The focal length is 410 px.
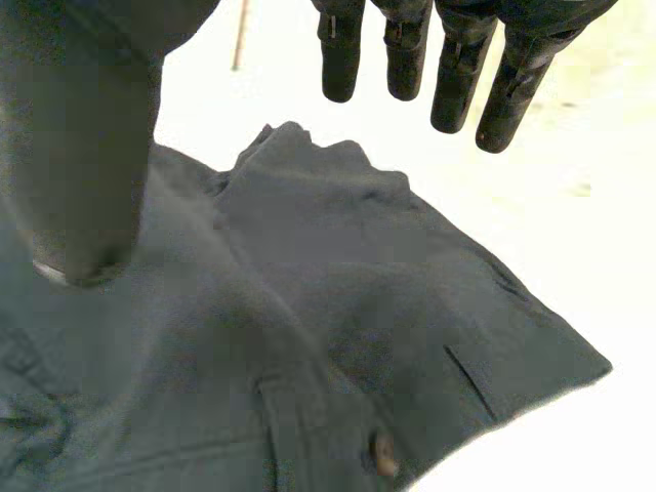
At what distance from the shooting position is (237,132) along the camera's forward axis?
0.52 m

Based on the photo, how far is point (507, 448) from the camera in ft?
0.72

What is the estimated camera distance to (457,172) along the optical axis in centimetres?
67.8

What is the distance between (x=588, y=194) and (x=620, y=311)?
8.28 inches

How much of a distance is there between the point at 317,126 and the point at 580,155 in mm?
384

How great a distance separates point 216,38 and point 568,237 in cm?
77.6

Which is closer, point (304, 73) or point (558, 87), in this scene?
point (558, 87)

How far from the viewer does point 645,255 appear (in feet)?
1.76

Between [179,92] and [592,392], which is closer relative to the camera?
[592,392]

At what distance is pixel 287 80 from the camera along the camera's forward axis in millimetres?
885

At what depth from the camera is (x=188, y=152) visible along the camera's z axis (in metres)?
0.43

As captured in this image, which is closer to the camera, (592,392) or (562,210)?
(592,392)

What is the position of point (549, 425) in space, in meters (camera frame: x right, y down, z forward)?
(0.138, 0.113, 0.245)

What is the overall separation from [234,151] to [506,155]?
16.53 inches

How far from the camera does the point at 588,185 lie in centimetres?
56.2

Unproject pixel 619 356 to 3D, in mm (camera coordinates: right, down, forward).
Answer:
(252, 97, 341)

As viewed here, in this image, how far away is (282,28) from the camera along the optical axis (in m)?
0.87

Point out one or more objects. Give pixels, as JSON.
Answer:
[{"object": "button", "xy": [385, 453]}]
